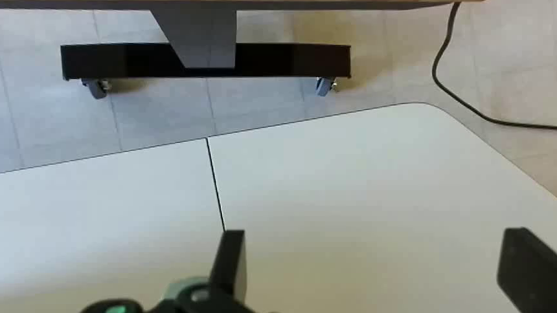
Along the viewing direction, how far away is the white table at (425, 198)? A rough figure will do. Tell me briefly.
49cm from the camera.
what is distance of pixel (535, 195) to the camera
A rough figure will do. Tell me briefly.
Around 49cm.
How much is the distance from pixel (65, 97) to pixel (288, 238)? A rough figure will do. Tell me briefly.
About 103cm.
